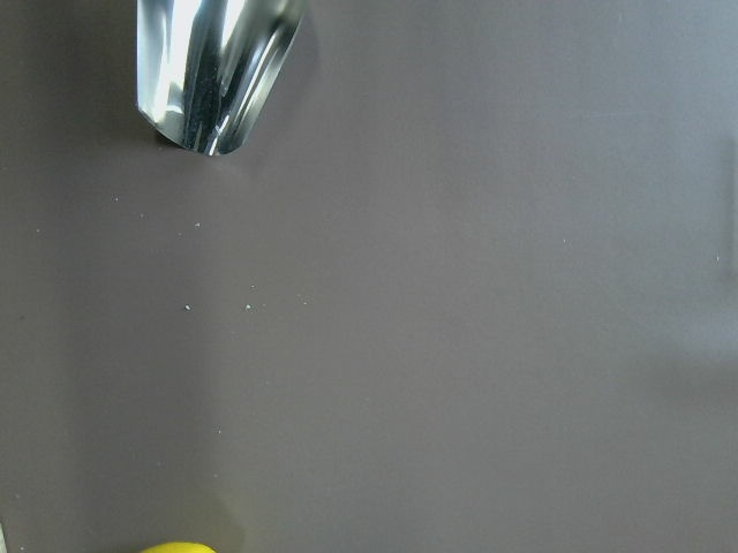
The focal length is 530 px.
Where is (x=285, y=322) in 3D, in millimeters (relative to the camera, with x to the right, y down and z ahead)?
(-58, 32, 361)

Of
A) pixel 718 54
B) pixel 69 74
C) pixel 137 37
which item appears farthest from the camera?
pixel 718 54

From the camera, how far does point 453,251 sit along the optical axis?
36.6 cm

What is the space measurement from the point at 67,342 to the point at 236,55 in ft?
0.708

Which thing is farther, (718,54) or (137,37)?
(718,54)

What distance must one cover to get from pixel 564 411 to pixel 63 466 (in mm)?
346

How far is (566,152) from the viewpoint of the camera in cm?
36.7

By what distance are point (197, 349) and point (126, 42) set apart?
0.669 ft

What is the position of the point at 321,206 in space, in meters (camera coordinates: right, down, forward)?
(-0.033, -0.046, 0.357)

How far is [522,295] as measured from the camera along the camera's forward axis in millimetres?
372

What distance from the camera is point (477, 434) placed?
1.238ft

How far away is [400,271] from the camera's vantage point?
14.35 inches

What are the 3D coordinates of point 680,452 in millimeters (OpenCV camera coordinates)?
(228, 130, 390)

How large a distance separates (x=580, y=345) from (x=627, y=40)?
0.698ft

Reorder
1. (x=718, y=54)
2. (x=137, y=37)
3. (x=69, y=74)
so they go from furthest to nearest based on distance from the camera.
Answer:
(x=718, y=54) → (x=69, y=74) → (x=137, y=37)

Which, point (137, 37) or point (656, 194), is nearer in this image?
point (137, 37)

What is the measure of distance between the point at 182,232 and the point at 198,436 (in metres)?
0.138

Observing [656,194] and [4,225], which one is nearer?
[4,225]

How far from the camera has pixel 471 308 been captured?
1.215ft

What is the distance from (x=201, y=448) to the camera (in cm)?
36.3

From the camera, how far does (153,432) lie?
1.180ft

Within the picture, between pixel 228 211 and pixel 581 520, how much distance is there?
33.4cm

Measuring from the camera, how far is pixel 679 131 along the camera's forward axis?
372mm
